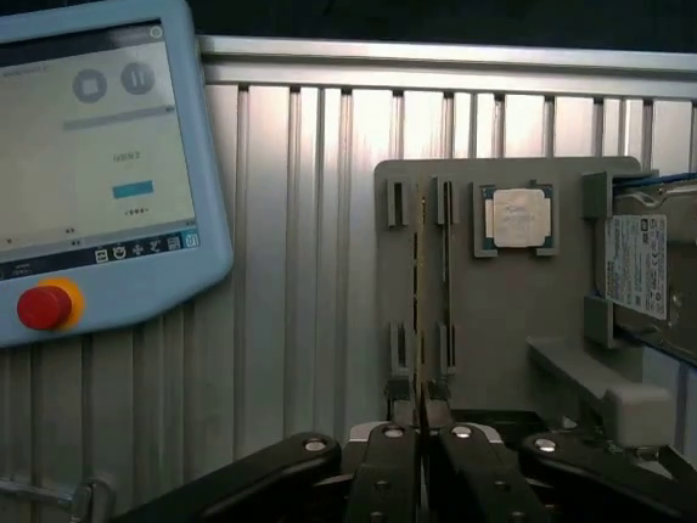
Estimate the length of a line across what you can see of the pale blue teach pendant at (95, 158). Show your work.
Physical span ≈ 22.8 cm
Endpoints: (72, 7), (121, 327)
Span in the image = √((121 − 72)² + (327 − 7)²) = 324 px
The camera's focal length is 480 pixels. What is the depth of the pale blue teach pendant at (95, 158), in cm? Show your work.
Depth = focal length × physical span / span in the image = 480 × 22.8 / 324 = 33.8 cm
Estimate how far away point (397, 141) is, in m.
0.373
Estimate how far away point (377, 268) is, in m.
0.370
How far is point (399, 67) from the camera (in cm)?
37.2
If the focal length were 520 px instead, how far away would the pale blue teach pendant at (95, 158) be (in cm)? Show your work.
Depth = focal length × physical span / span in the image = 520 × 22.8 / 324 = 36.6 cm
